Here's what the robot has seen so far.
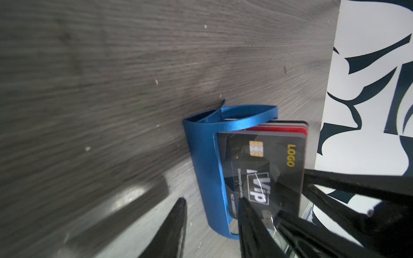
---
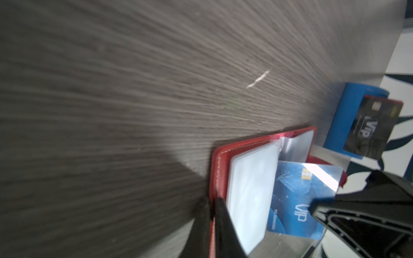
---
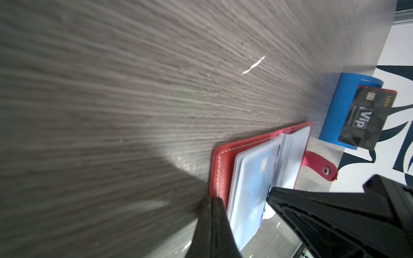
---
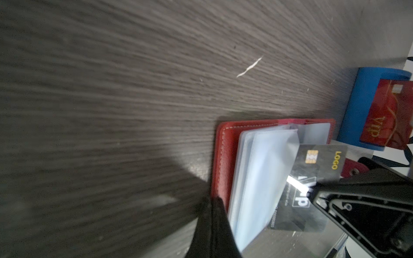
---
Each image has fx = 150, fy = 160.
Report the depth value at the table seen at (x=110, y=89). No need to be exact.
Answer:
2 in
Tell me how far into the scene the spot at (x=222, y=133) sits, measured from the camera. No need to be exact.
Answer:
3 in
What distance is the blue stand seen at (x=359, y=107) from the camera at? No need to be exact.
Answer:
8 in
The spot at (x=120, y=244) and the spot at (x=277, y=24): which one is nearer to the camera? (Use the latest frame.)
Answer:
the spot at (x=120, y=244)
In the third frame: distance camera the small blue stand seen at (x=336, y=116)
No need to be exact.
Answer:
9 in
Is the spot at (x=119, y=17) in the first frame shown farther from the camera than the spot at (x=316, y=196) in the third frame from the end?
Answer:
no
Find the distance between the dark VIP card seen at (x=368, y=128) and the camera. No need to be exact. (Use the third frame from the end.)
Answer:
8 in
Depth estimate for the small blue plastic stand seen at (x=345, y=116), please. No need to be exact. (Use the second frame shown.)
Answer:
9 in
